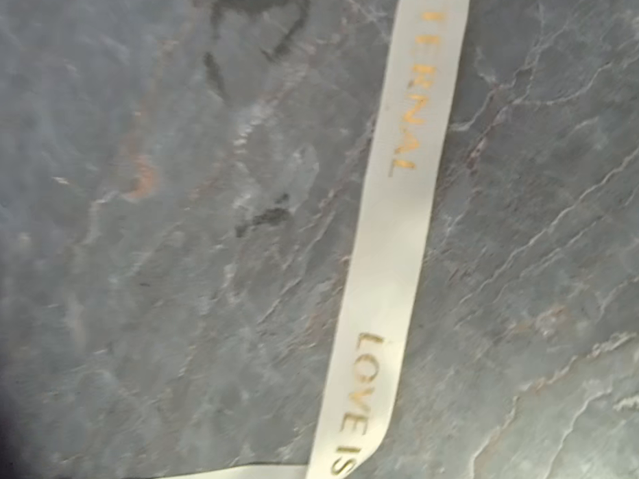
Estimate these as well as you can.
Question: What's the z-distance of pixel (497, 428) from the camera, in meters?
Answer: 0.147 meters or so.

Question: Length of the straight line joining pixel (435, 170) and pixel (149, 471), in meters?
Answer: ~0.186 meters

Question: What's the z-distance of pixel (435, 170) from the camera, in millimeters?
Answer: Close to 153 millimeters.

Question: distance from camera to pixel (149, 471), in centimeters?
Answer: Close to 22.6 centimeters.

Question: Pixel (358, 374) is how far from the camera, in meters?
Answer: Estimated at 0.171 meters.

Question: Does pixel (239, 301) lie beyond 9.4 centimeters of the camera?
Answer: Yes.

